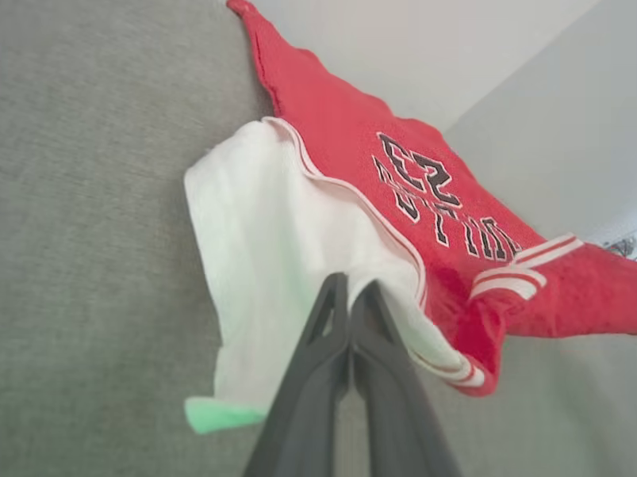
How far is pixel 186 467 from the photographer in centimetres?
14.4

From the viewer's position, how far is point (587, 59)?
59.6 centimetres

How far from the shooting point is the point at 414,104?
70.5 centimetres

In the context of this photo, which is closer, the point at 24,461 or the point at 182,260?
the point at 24,461

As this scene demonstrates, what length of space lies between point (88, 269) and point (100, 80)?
4.07 inches

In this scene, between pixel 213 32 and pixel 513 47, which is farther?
pixel 513 47

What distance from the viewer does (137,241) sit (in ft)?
0.55

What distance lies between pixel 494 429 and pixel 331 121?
26.4cm

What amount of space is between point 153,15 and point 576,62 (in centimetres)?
67.3

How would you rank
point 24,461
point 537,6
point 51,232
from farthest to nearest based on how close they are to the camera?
1. point 537,6
2. point 51,232
3. point 24,461

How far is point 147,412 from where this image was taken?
14.3 centimetres

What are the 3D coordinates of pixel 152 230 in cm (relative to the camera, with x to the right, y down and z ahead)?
(-7.1, -0.4, 17.3)

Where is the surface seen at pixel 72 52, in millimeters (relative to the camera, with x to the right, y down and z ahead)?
(-123, -93, 195)

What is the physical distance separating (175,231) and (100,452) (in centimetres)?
8.7

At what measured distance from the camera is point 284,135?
0.20 meters

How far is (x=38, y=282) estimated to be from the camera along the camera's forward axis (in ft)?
0.46

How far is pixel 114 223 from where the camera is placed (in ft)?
0.54

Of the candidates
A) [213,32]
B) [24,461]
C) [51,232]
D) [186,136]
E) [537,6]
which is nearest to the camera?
[24,461]

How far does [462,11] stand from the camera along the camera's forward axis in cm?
55.2

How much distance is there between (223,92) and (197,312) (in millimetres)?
150

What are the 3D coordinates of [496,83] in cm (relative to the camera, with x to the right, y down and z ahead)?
(33.7, -29.6, 68.5)

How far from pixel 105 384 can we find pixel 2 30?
168 mm

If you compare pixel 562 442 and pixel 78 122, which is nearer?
pixel 78 122
